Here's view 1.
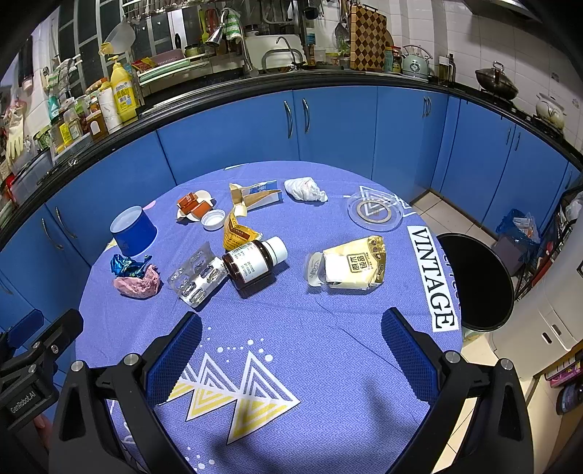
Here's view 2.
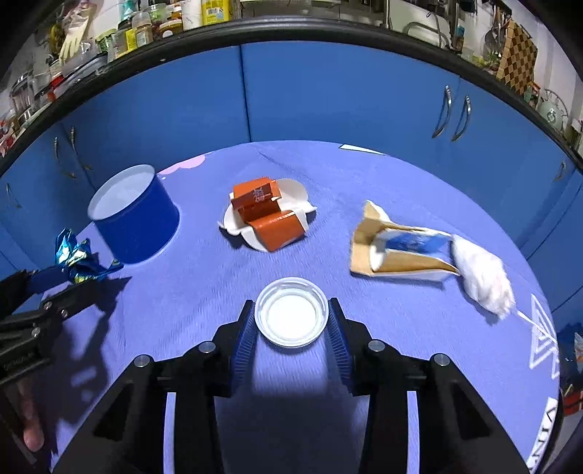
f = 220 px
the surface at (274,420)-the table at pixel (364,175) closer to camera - The surface at (274,420).
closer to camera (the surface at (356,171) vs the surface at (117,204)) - The surface at (117,204).
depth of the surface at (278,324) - 117 mm.
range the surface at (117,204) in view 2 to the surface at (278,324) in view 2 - 149 mm.
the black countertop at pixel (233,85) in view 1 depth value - 447 mm.
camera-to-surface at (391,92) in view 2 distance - 265 mm.
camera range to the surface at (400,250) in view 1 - 272 mm.
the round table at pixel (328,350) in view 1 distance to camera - 195 mm.
